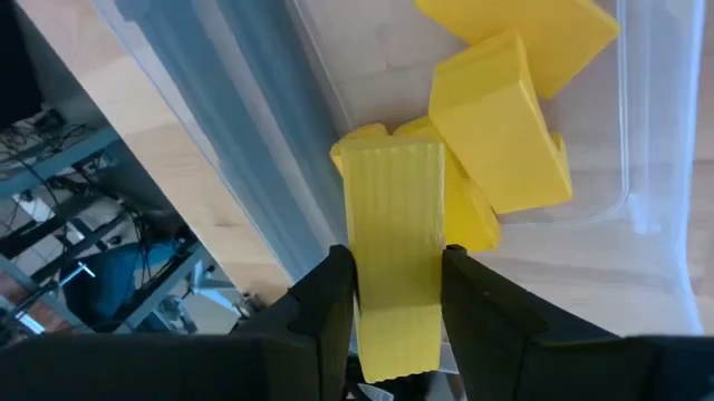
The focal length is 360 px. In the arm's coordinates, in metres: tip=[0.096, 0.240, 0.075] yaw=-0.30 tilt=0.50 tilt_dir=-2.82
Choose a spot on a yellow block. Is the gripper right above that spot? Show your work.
Yellow block: at (484, 109)
Where the gripper would land: (393, 267)
Error right in the picture ≈ 0.014 m
Error up in the picture ≈ 0.039 m
Picture right, in the arm's axes = (cos(yaw), sin(yaw)) = (cos(-0.30), sin(-0.30)) = (0.955, -0.296)
Picture up, in the arm's axes = (-sin(yaw), cos(yaw)) = (0.296, 0.955)
Move = error right · picture right + error up · picture up = 0.014 · (0.955, -0.296) + 0.039 · (0.296, 0.955) = (0.025, 0.033) m
Target = tip + move = (0.096, 0.240) + (0.025, 0.033) = (0.121, 0.273) m
Distance to move = √(0.025² + 0.033²) = 0.041 m
Lined up (within 0.02 m)? 0.041 ≥ 0.02, so no
